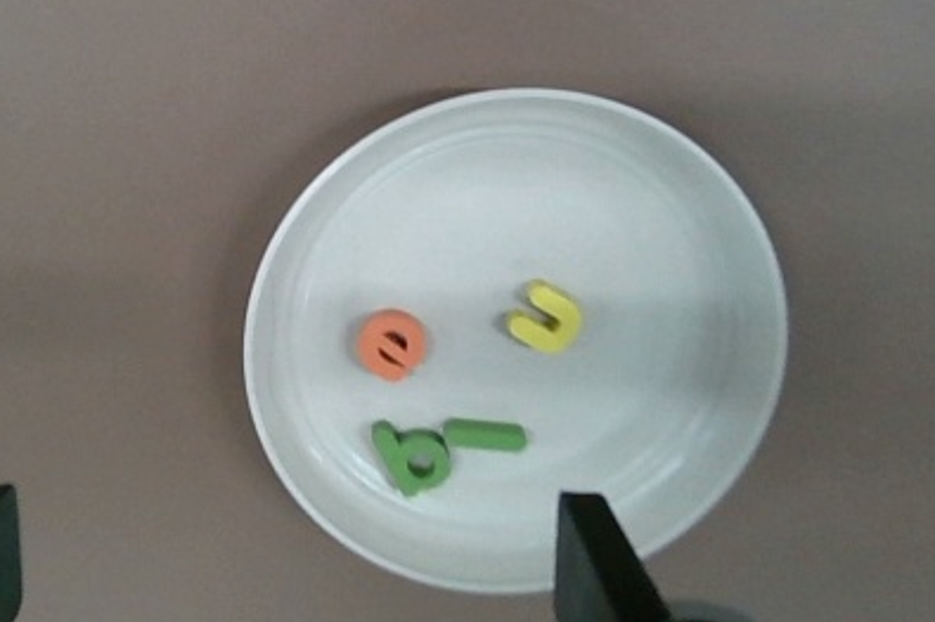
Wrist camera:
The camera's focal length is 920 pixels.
Measured from the camera, the green letters are 359 mm away.
Counting only the direction the gripper points, the beige plate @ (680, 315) is ahead of the jaw tips by 181 mm.
Aligning the TCP with the orange letter requires a shift to the right.
The side-to-side move that centers the gripper on the beige plate is 135 mm right.
The z-distance from the camera to the orange letter is 348 mm.
